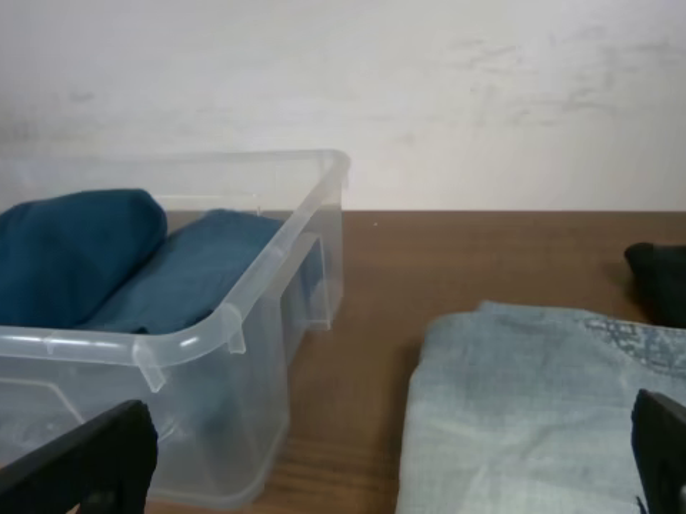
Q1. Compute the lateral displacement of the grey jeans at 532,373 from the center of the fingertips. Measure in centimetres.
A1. I'd say 9.2 cm right.

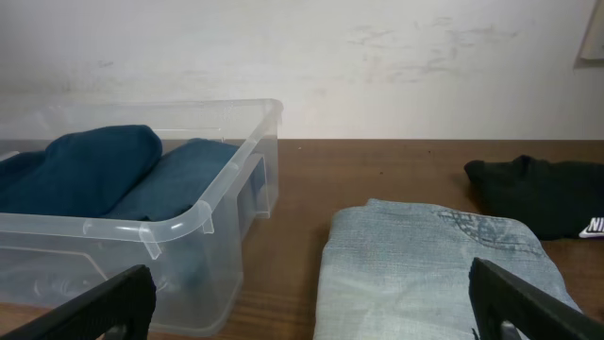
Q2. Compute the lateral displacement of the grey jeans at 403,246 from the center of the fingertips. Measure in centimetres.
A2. I'd say 9.2 cm right.

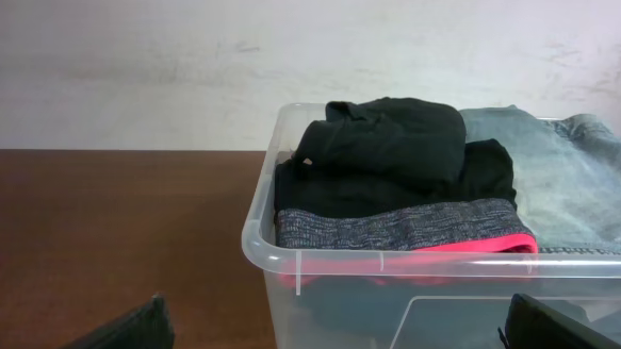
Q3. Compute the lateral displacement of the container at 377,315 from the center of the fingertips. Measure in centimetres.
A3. I'd say 2.2 cm right.

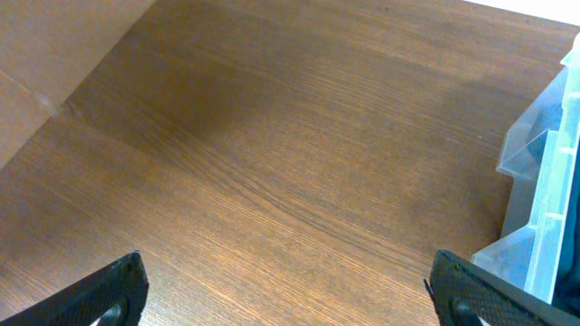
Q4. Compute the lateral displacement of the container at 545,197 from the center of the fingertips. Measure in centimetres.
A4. I'd say 17.0 cm right.

